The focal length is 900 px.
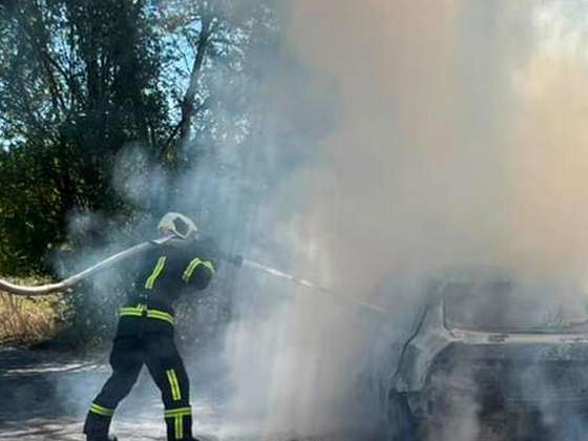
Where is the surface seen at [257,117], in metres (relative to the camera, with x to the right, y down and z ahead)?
(-0.45, -1.28, 11.07)

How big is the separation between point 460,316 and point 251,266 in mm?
1887

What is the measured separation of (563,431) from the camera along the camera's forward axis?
220 inches

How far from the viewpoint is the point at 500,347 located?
5512 millimetres

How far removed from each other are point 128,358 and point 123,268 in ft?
18.1

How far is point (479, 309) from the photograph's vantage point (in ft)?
20.2

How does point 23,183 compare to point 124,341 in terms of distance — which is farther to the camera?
point 23,183

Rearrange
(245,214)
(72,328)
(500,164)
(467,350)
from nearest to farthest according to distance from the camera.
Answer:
1. (467,350)
2. (500,164)
3. (245,214)
4. (72,328)

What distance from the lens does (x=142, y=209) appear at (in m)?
12.3

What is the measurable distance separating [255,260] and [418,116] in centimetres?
266

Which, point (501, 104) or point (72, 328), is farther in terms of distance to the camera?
point (72, 328)

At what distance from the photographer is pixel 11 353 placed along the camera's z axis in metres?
13.0

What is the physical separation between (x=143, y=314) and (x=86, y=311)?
22.4 feet

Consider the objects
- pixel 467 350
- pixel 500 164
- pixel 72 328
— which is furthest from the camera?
pixel 72 328

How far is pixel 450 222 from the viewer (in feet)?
24.4

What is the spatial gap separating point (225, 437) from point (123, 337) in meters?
1.20

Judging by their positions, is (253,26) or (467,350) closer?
(467,350)

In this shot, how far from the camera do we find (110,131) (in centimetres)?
1218

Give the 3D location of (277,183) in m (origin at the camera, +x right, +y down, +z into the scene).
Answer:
(-0.18, -0.42, 10.12)

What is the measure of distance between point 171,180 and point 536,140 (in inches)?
236

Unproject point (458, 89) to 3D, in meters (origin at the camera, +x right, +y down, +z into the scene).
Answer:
(1.49, -1.19, 8.12)

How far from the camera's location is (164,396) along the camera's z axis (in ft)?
20.6

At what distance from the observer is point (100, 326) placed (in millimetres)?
12850
